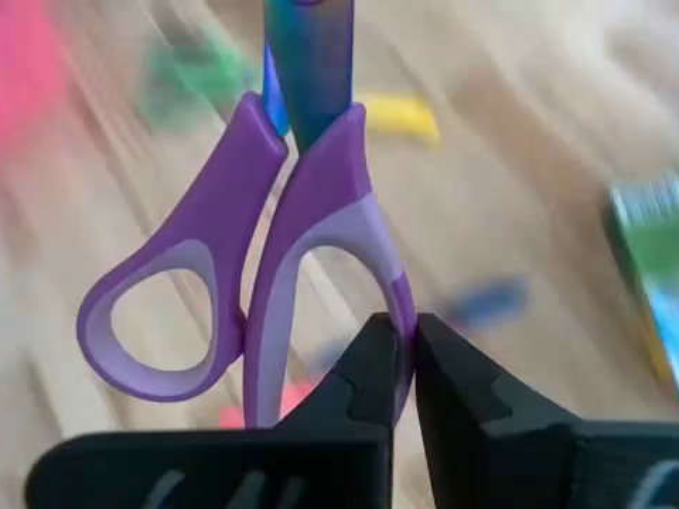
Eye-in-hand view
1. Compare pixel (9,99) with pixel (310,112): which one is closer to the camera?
pixel (310,112)
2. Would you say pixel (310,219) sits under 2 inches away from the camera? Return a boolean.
false
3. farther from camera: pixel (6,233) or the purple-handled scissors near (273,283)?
pixel (6,233)
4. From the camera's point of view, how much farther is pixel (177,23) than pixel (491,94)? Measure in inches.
~4.5 inches
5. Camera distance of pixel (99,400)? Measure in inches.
~13.2 inches
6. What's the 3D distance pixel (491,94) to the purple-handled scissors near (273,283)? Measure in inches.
~10.1 inches
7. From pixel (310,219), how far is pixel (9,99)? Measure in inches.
~19.7 inches
